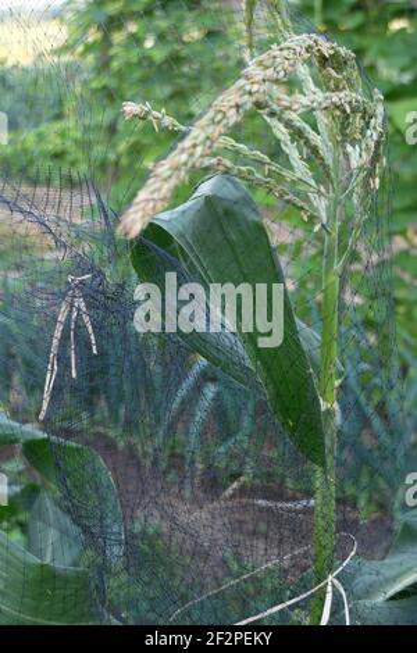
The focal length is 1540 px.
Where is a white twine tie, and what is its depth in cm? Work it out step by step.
Location: (295, 599)
Opposite edges: (170, 617), (339, 582)
Size in pixels = sqrt((339 - 170)**2 + (617 - 582)**2) = 173 px
Actual size ~ 16.0 cm
Distance = focal length * actual size / size in pixels = 1540 * 16.0 / 173 = 142.4 cm
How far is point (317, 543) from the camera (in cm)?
145.8
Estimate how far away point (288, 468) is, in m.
1.478
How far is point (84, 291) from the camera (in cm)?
138.6
